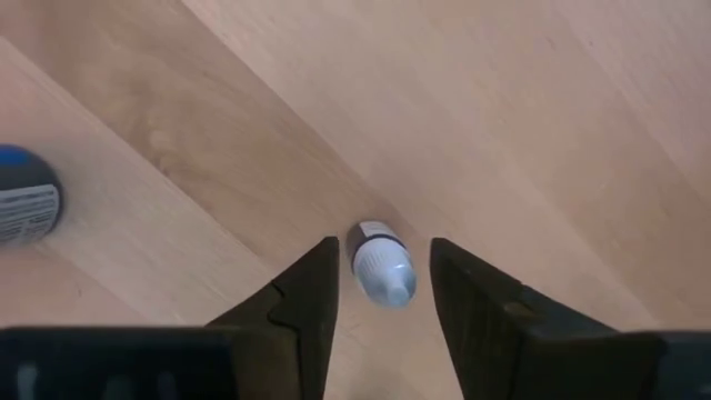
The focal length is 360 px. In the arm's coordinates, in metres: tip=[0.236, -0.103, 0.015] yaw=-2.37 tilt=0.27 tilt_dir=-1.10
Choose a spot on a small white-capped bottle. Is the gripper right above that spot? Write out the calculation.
Small white-capped bottle: pixel (381, 265)
Spot straight below the gripper: (387, 258)
Error right in the picture ≈ -0.002 m
Error up in the picture ≈ -0.002 m
Picture right, in the arm's axes = (cos(yaw), sin(yaw)) = (cos(-2.37), sin(-2.37)) = (-0.717, -0.697)
Picture up, in the arm's axes = (-sin(yaw), cos(yaw)) = (0.697, -0.717)
Move = error right × picture right + error up × picture up = -0.002 × (-0.717, -0.697) + (-0.002) × (0.697, -0.717) = (0.000, 0.003) m
Goal = tip + move = (0.236, -0.103) + (0.000, 0.003) = (0.236, -0.100) m
Length of the move = √(0.000² + 0.003²) = 0.003 m
Lined up (within 0.02 m)? 0.003 < 0.02, so yes
